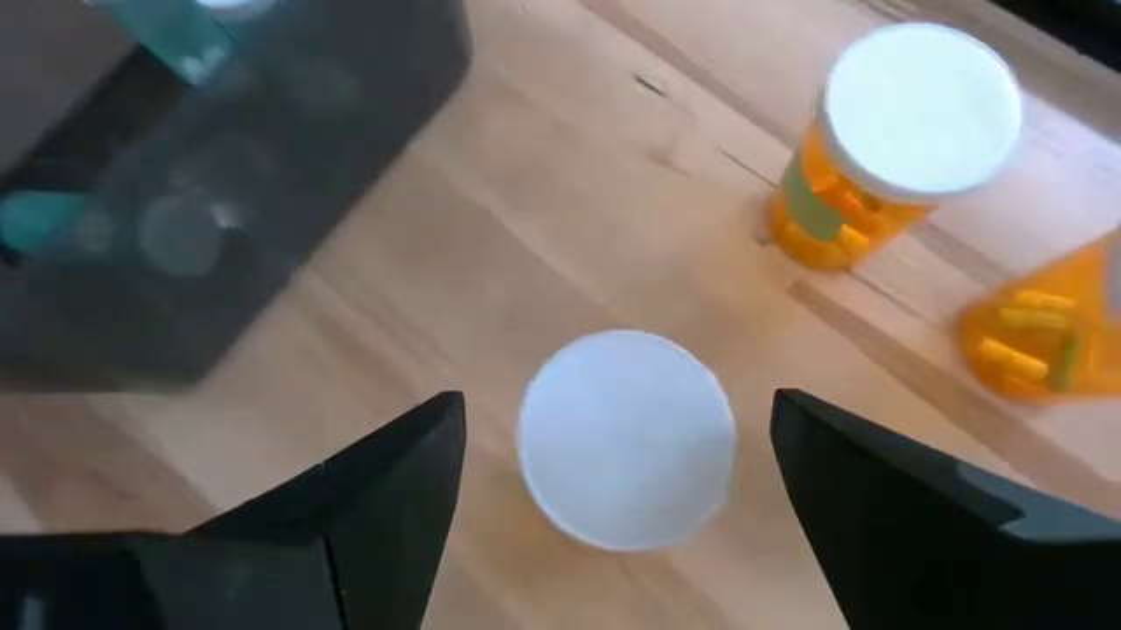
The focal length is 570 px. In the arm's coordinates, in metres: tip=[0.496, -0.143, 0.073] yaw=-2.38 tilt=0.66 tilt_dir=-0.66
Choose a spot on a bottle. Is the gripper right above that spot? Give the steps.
Bottle: at (1037, 329)
Going straight down, the gripper lands at: (629, 415)
Offset right in the picture: about 0.113 m
Offset up in the picture: about 0.027 m
Picture right, in the arm's axes = (cos(yaw), sin(yaw)) = (cos(-2.38), sin(-2.38)) = (-0.724, -0.690)
Picture up, in the arm's axes = (-sin(yaw), cos(yaw)) = (0.690, -0.724)
Move = offset right * picture right + offset up * picture up = 0.113 * (-0.724, -0.690) + 0.027 * (0.690, -0.724) = (-0.063, -0.098) m
New position = tip + move = (0.496, -0.143) + (-0.063, -0.098) = (0.433, -0.241) m
Distance to move = sqrt((-0.063)^2 + (-0.098)^2) = 0.117 m
Lined up (within 0.02 m)? 0.117 >= 0.02, so no
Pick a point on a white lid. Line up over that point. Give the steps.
White lid: at (920, 116)
Going straight down, the gripper lands at: (629, 415)
Offset right in the picture: about 0.068 m
Offset up in the picture: about 0.067 m
Picture right, in the arm's axes = (cos(yaw), sin(yaw)) = (cos(-2.38), sin(-2.38)) = (-0.724, -0.690)
Picture up, in the arm's axes = (-sin(yaw), cos(yaw)) = (0.690, -0.724)
Move = offset right * picture right + offset up * picture up = 0.068 * (-0.724, -0.690) + 0.067 * (0.690, -0.724) = (-0.003, -0.095) m
New position = tip + move = (0.496, -0.143) + (-0.003, -0.095) = (0.493, -0.238) m
Distance to move = sqrt((-0.003)^2 + (-0.095)^2) = 0.095 m
Already lined up (within 0.02 m)? 0.095 >= 0.02, so no
